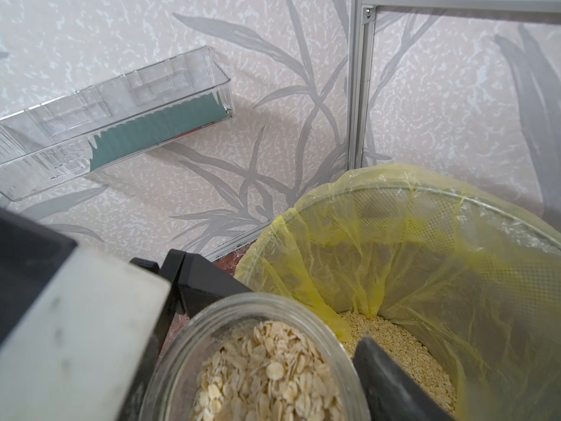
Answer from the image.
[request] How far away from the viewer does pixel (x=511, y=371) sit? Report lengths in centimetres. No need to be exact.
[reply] 25 cm.
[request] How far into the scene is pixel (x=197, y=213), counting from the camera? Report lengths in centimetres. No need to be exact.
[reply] 58 cm.
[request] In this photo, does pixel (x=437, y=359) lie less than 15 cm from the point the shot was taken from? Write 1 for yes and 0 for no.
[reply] 0
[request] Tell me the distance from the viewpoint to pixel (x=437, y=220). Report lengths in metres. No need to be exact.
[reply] 0.27 m.
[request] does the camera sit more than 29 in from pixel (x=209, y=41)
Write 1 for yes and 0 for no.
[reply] 0
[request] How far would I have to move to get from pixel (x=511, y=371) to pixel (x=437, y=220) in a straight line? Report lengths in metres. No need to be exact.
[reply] 0.15 m.
